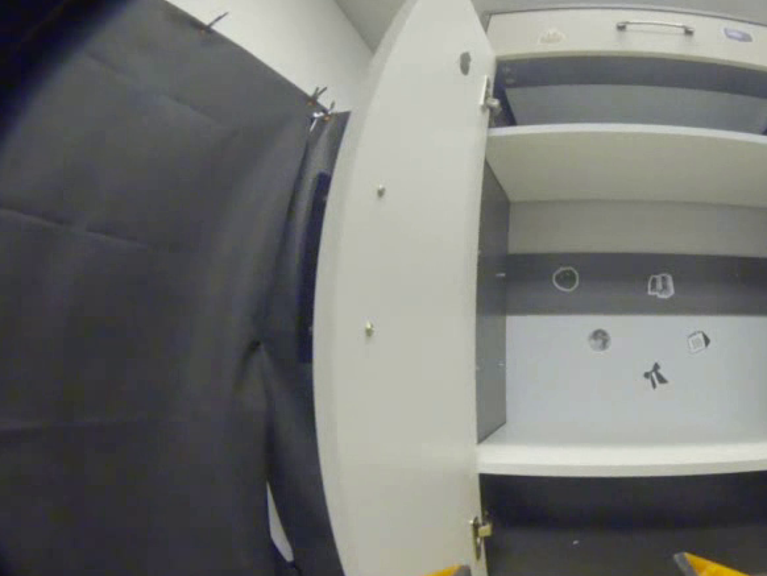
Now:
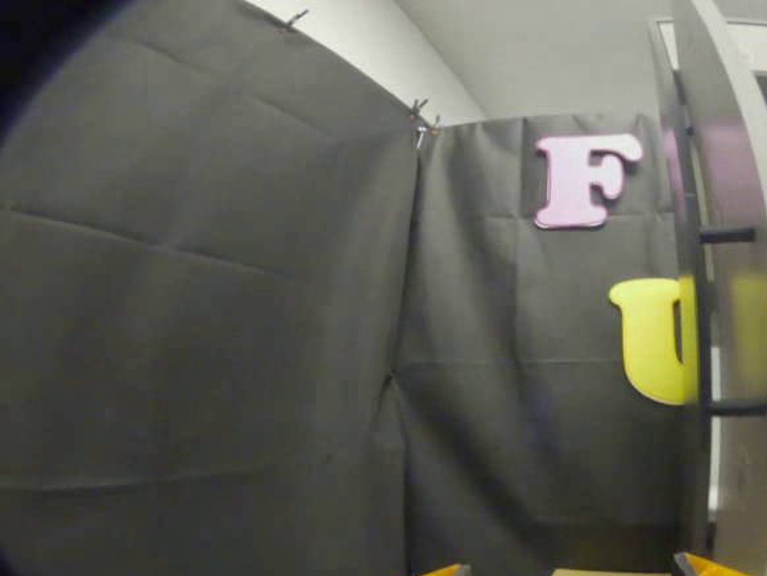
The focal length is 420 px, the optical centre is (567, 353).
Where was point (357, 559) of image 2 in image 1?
[226, 513]
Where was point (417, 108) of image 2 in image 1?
[316, 96]
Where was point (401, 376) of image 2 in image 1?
[268, 342]
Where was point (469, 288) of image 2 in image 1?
hidden
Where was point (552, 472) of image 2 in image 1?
hidden
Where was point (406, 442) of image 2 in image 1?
[273, 406]
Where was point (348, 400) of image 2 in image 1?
[218, 363]
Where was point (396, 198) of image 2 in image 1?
[279, 178]
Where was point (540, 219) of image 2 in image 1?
hidden
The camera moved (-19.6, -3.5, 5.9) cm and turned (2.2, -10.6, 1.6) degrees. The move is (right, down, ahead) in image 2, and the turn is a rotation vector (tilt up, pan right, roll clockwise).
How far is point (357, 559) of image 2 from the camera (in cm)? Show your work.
Same point in image 1: (226, 513)
Lens distortion: too large to triangulate
Depth ≈ 74.3 cm
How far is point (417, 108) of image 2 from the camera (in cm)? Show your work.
Same point in image 1: (316, 96)
Lens distortion: too large to triangulate
Depth ≈ 109.4 cm
